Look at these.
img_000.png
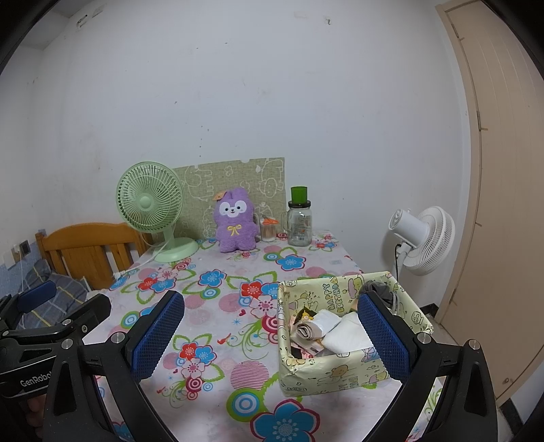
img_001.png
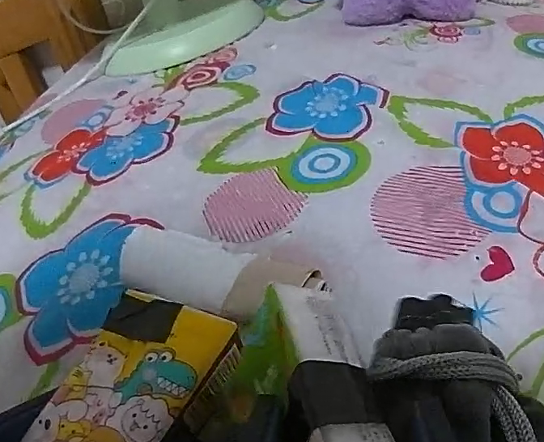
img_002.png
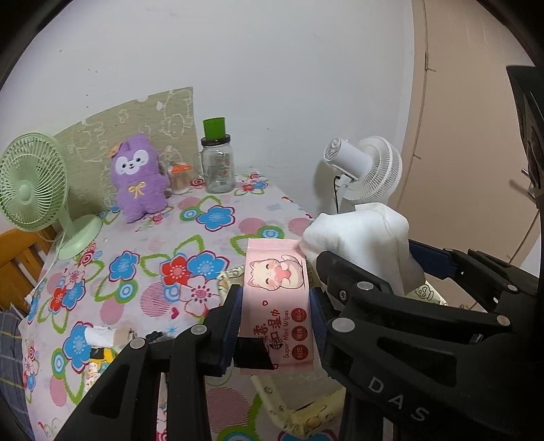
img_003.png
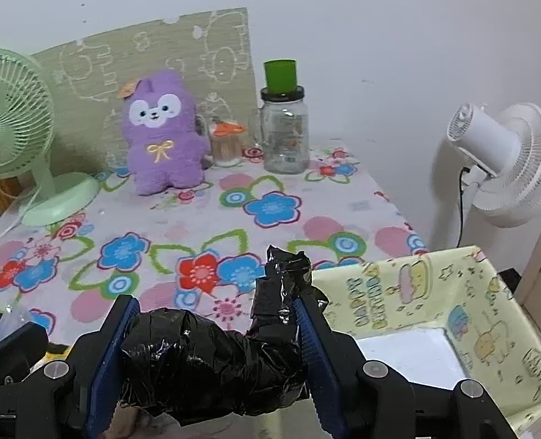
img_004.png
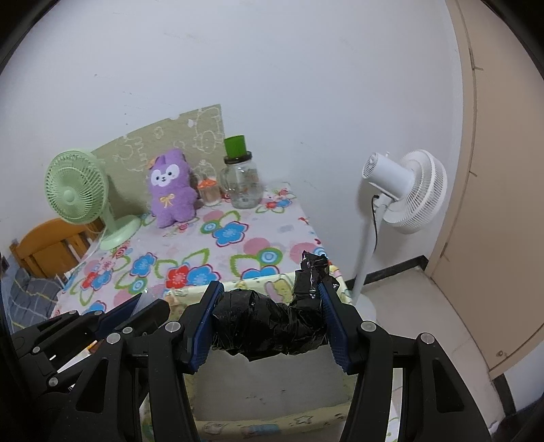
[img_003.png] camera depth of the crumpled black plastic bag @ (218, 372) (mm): 94
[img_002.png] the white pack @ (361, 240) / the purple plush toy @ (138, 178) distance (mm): 479
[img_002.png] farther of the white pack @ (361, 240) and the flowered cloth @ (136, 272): flowered cloth
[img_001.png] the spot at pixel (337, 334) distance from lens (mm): 124
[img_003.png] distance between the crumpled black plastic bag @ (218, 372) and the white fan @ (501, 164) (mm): 733
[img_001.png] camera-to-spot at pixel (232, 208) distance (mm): 250
